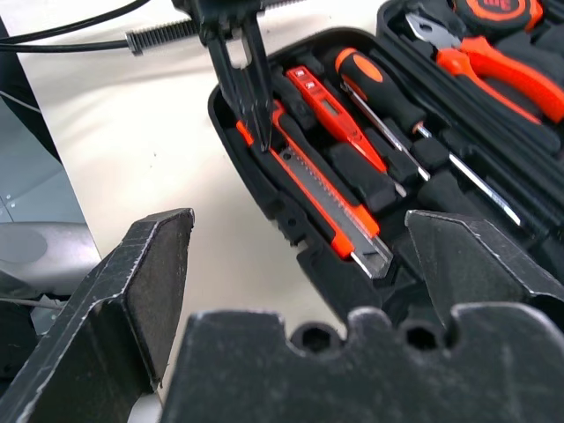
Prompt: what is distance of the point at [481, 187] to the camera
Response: 8.1 inches

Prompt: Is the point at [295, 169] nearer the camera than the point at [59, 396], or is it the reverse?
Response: The point at [59, 396]

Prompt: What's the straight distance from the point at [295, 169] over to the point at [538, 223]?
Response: 5.6 inches

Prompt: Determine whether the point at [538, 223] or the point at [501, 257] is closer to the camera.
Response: The point at [501, 257]

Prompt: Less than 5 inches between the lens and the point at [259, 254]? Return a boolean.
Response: False

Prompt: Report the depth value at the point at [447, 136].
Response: 8.7 inches

